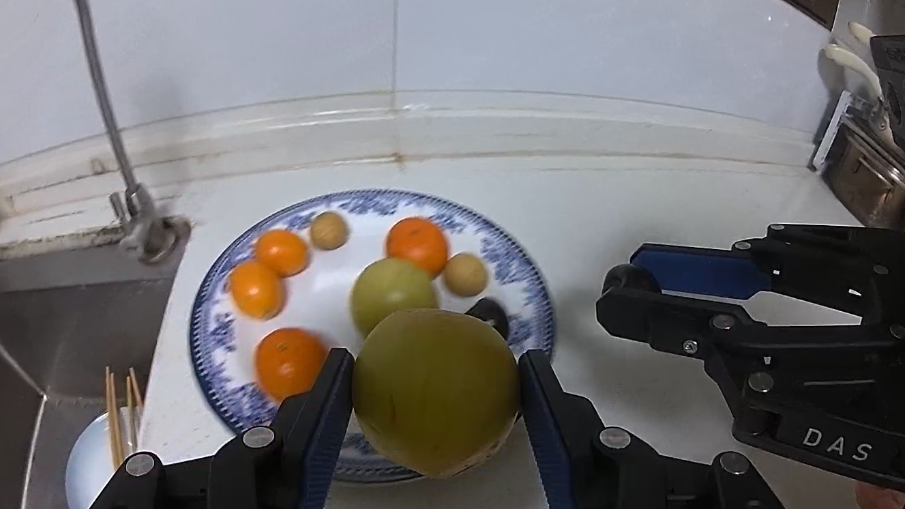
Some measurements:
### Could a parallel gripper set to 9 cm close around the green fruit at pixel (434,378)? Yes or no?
Yes.

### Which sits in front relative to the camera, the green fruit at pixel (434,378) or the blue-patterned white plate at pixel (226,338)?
The green fruit.

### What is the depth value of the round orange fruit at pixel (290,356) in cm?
Roughly 18.7 cm.

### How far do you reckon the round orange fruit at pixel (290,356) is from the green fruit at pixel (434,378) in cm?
Roughly 11.0 cm.

